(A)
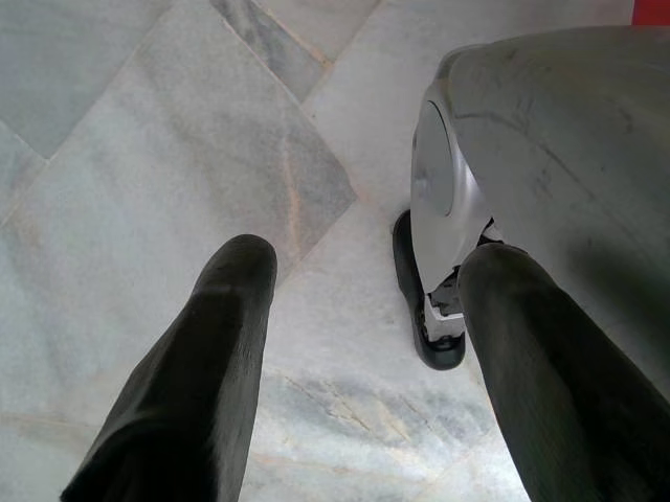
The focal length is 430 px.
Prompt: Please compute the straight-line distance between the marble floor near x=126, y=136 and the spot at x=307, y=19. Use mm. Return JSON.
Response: {"result_mm": 276}

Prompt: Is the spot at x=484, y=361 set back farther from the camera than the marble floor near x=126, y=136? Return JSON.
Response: {"result": false}

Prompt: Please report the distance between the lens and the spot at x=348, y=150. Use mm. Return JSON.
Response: {"result_mm": 532}

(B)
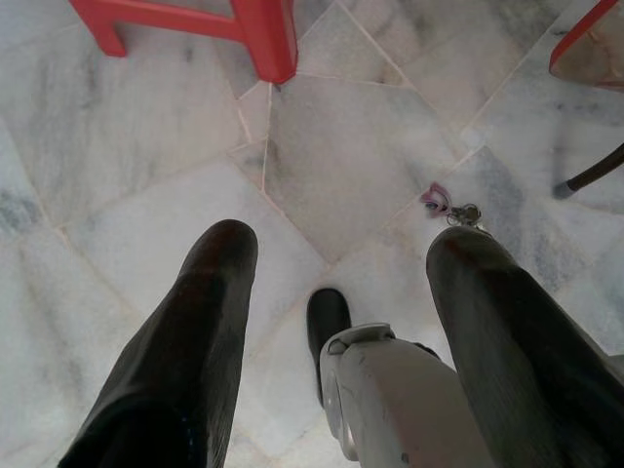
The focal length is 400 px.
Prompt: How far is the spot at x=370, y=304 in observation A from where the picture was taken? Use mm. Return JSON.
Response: {"result_mm": 549}

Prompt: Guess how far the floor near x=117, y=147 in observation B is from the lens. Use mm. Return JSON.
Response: {"result_mm": 675}

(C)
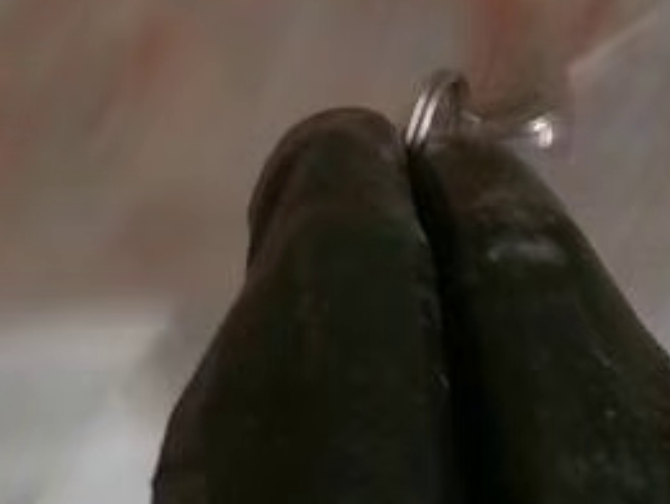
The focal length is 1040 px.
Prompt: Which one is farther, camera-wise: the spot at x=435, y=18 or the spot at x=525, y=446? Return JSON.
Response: {"result": "spot at x=435, y=18"}

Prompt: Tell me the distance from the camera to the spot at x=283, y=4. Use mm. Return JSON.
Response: {"result_mm": 328}

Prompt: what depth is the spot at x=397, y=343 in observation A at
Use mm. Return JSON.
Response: {"result_mm": 552}

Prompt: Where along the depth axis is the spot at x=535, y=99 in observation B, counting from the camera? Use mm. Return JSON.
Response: {"result_mm": 678}

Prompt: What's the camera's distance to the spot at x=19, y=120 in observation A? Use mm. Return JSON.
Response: {"result_mm": 559}

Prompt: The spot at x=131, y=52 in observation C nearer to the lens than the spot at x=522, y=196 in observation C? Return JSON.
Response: {"result": false}

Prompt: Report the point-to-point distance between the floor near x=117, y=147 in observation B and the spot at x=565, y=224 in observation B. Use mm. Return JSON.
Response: {"result_mm": 773}

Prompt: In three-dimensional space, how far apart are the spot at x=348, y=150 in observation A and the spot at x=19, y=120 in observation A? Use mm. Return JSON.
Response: {"result_mm": 436}

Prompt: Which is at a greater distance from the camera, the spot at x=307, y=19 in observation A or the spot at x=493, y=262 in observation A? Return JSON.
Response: {"result": "spot at x=307, y=19 in observation A"}

